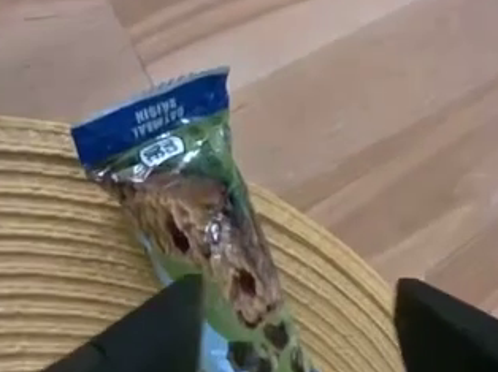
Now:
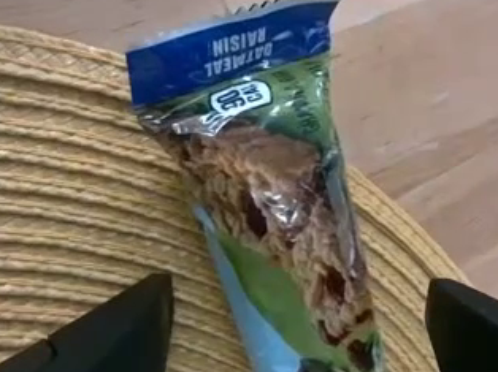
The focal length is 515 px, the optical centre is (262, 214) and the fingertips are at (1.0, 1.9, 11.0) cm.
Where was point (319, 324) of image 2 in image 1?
[238, 313]
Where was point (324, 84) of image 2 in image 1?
[225, 133]
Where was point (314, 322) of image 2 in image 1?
[234, 312]
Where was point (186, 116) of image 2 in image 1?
[121, 168]
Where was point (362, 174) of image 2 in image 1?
[275, 196]
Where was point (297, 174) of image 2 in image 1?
[208, 203]
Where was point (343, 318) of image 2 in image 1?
[257, 308]
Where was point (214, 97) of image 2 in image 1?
[142, 152]
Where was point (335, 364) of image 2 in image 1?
[255, 344]
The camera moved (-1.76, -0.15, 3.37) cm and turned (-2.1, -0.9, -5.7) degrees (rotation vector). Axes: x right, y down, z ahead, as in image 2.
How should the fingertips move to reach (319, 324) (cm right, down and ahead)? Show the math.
In image 1: (238, 313)
Lens distortion: small
Corrected for the turn = (238, 313) rotated by (2.1, 0.9, 5.7) degrees = (238, 291)
Parallax in x = 238 - 319 = -81 px
Pixels from centre = 238 - 262 = -24 px
Depth = (focal length * move right - pixels from centre * move ahead) / parallax = (515 * (-1.76) - (-24) * 3.37) / (-81) = (-906.4 - (-80.88)) / (-81) = -825.52 / (-81) = 10.2 cm
Right of the camera = (x - centre x) * depth / focal length = (319 - 262) * 10.2 / 515 = 1.1 cm
Down from the camera = (y - centre y) * depth / focal length = (324 - 214) * 10.2 / 515 = 2.2 cm
Offset = (right, down, depth) - fingertips = (1.1, 2.2, 10.2) - (1.0, 1.9, 11.0) = (0.1, 0.3, -0.8) cm
Would the fingertips close on that exact spot? yes
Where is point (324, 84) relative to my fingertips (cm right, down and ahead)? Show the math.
In image 1: (225, 133)
Lens distortion: small
Corrected for the turn = (225, 133) rotated by (2.1, 0.9, 5.7) degrees = (242, 111)
Parallax in x = 242 - 324 = -82 px
Pixels from centre = 242 - 262 = -20 px
Depth = (focal length * move right - pixels from centre * move ahead) / parallax = (515 * (-1.76) - (-20) * 3.37) / (-82) = (-906.4 - (-67.4)) / (-82) = -839 / (-82) = 10.2 cm
Right of the camera = (x - centre x) * depth / focal length = (324 - 262) * 10.2 / 515 = 1.2 cm
Down from the camera = (y - centre y) * depth / focal length = (84 - 214) * 10.2 / 515 = -2.6 cm
Offset = (right, down, depth) - fingertips = (1.2, -2.6, 10.2) - (1.0, 1.9, 11.0) = (0.2, -4.5, -0.8) cm
Would the fingertips close on that exact spot? no
